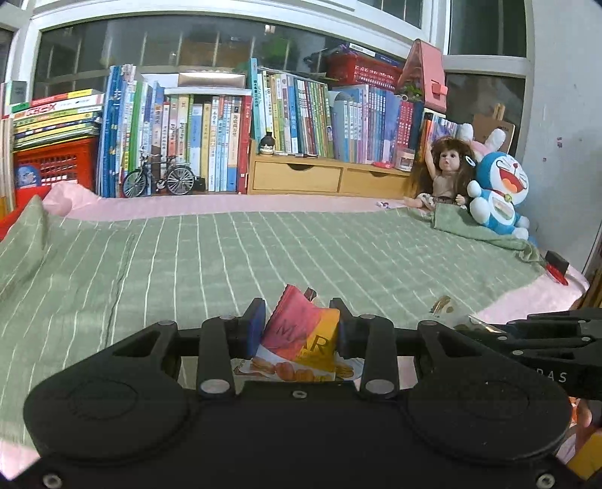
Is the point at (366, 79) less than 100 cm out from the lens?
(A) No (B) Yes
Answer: B
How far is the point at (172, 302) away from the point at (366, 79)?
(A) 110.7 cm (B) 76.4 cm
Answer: B
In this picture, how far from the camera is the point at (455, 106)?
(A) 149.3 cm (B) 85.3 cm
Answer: B
